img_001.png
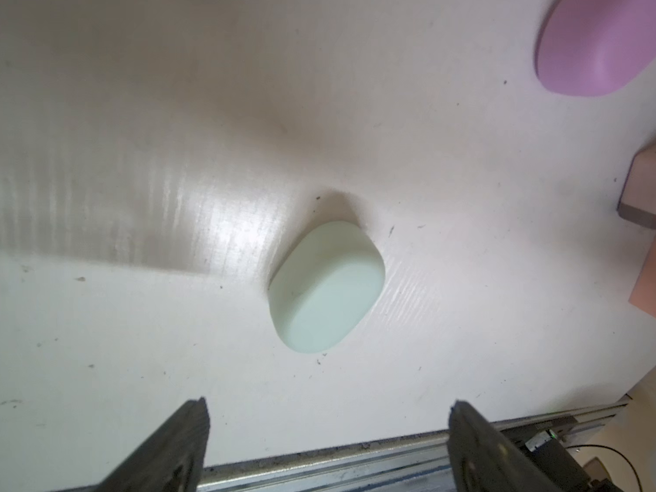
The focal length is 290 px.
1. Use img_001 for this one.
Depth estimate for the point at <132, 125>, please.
About 9.3 cm.
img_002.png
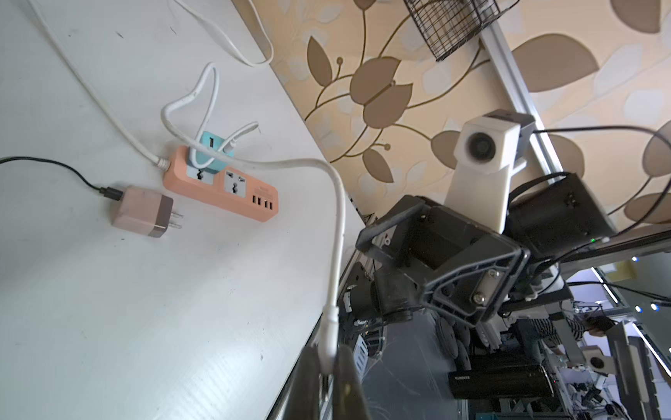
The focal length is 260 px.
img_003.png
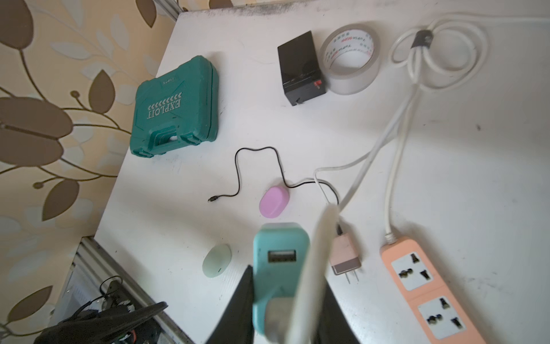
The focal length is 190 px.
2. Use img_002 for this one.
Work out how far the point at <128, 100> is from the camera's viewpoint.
It's about 31.8 cm away.
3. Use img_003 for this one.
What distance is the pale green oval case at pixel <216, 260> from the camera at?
Close to 38.1 cm.
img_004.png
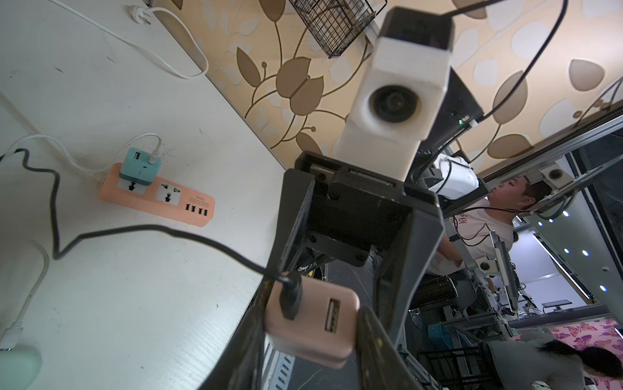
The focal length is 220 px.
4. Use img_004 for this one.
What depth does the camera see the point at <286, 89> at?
Roughly 67.6 cm from the viewpoint.
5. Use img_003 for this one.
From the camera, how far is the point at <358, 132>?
About 32.6 cm.
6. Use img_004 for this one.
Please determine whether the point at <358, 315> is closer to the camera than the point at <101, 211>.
Yes.
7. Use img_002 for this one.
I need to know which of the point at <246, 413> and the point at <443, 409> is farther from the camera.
The point at <443, 409> sits farther back.
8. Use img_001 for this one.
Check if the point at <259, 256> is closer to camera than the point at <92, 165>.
No.
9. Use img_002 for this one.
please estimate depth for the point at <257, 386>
The camera is 31.3 cm from the point at <257, 386>.
